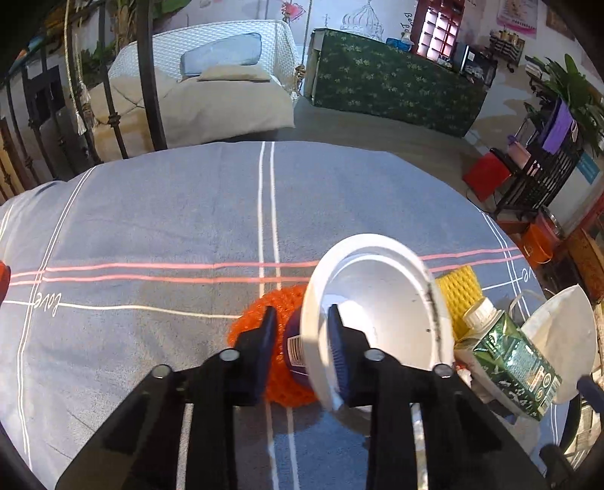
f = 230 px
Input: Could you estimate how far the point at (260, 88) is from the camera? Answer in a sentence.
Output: The camera is separated from the point at (260, 88) by 897 mm.
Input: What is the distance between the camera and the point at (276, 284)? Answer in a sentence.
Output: The point at (276, 284) has a depth from the camera of 180 mm.
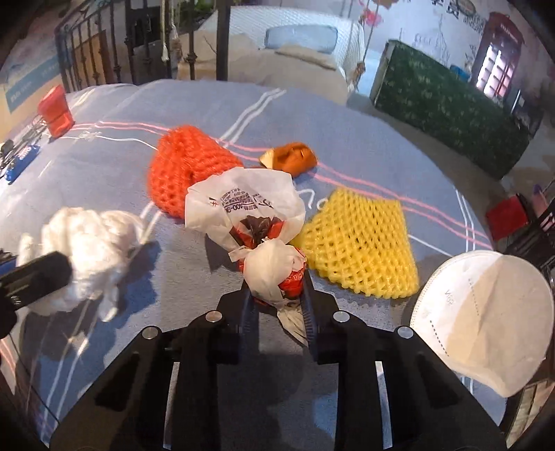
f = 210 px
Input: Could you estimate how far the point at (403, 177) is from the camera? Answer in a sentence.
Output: The camera is separated from the point at (403, 177) by 227 mm.
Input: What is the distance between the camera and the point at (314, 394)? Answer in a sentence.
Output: The point at (314, 394) has a depth from the camera of 101 mm.
